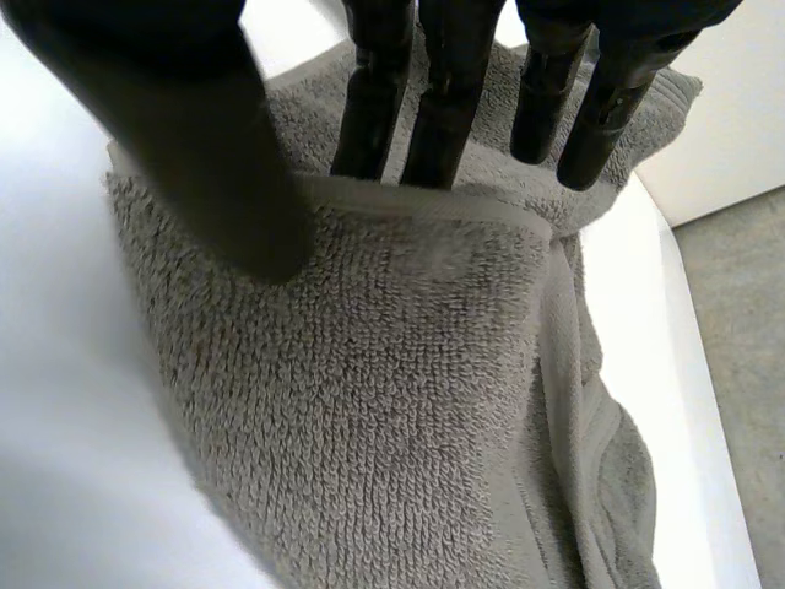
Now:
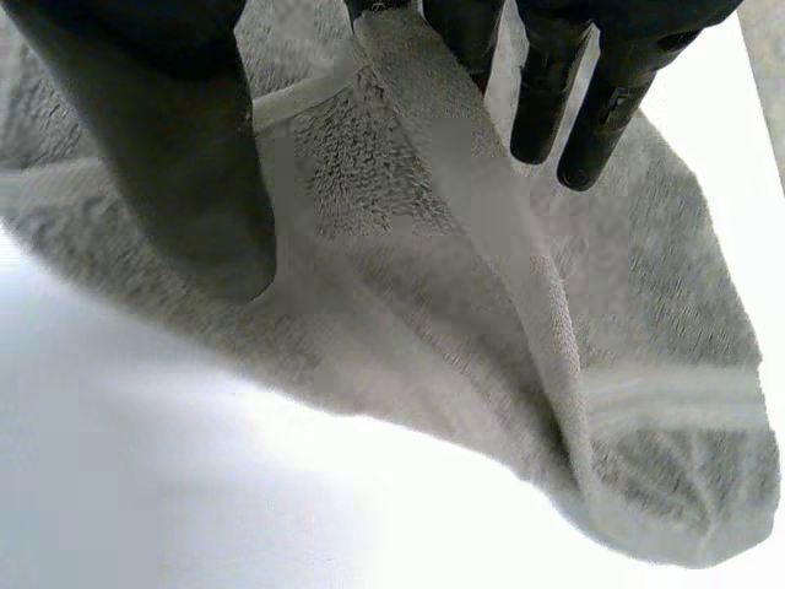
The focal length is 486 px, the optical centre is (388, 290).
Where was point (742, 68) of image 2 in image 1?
[706, 389]
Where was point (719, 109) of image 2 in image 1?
[689, 437]
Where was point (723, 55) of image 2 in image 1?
[690, 375]
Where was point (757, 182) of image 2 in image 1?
[725, 526]
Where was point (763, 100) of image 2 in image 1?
[724, 423]
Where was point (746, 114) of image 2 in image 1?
[711, 441]
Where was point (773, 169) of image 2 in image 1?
[738, 509]
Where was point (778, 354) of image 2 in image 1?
out of view
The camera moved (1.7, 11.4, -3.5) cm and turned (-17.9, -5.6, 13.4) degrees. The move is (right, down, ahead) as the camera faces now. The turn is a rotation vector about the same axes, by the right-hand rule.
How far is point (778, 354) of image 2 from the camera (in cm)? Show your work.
In image 1: out of view, so can't triangulate
Depth ≈ 44.4 cm
